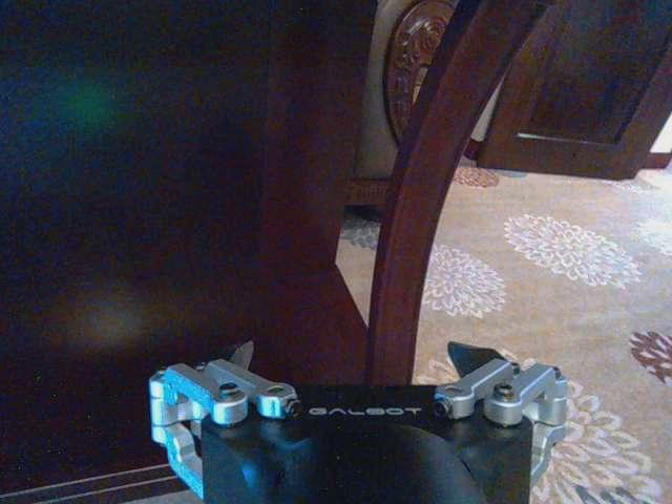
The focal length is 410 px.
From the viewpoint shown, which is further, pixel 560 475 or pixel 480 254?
pixel 480 254

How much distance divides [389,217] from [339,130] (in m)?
0.359

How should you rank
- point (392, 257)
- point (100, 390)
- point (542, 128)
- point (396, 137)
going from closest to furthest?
point (392, 257) < point (100, 390) < point (396, 137) < point (542, 128)

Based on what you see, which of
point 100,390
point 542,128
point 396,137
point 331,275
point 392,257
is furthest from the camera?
point 542,128

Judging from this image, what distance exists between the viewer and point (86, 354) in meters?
0.652

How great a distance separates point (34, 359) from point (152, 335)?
17.0 centimetres

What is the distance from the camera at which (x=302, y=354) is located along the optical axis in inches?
30.42

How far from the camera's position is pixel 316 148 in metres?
0.814

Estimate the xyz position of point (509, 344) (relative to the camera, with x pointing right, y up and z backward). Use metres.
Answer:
(0.418, -0.211, -0.961)

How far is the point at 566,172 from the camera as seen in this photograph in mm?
2008

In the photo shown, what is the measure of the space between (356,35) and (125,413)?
0.767 meters

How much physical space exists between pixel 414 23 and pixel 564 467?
1025mm

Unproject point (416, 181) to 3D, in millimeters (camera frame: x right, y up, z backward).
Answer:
(101, 89, -490)

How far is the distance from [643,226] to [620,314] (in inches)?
29.21

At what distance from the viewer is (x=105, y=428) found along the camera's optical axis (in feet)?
2.093

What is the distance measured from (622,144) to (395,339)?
2.013 m

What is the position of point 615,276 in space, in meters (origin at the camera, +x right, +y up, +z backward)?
(0.895, -0.067, -1.284)

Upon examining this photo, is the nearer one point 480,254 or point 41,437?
point 41,437

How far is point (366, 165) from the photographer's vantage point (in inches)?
47.47

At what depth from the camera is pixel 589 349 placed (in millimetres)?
983

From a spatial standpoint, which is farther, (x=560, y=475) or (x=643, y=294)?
(x=643, y=294)

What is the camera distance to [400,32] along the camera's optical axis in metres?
1.024

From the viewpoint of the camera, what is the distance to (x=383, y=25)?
3.296ft
